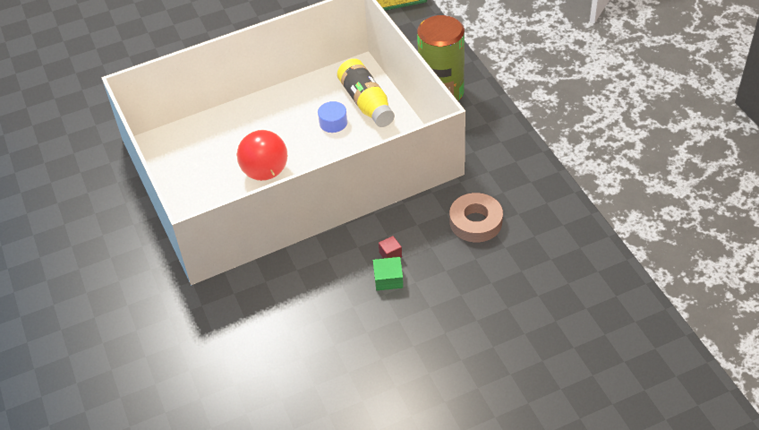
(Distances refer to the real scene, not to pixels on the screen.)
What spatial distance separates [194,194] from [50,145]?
0.25m

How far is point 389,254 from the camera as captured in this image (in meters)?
1.35

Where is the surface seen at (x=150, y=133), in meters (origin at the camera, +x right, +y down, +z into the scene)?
(-0.332, -0.118, 1.534)

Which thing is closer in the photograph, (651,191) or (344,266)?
(344,266)

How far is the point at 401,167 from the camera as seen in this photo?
1382 mm

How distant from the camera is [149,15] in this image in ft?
5.64

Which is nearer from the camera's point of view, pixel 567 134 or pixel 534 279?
pixel 534 279

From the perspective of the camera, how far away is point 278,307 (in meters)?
1.32

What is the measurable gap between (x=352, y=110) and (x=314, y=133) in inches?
2.71

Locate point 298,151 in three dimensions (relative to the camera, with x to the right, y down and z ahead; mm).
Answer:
(-115, -89, 1494)

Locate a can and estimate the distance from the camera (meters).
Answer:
[444,50], 1.458 meters

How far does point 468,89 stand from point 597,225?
0.31m

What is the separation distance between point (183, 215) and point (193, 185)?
0.05 meters

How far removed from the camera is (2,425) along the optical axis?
123.1cm

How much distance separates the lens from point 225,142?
4.967ft

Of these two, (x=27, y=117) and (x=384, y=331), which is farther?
(x=27, y=117)

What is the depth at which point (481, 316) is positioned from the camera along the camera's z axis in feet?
4.25

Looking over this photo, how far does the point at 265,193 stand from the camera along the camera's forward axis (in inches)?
51.08
